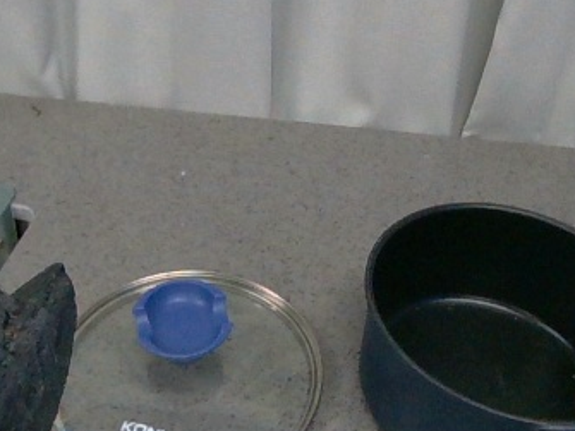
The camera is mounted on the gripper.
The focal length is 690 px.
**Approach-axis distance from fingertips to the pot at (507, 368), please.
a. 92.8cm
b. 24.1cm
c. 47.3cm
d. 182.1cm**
b

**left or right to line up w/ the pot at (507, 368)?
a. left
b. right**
b

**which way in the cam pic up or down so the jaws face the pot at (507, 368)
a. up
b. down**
b

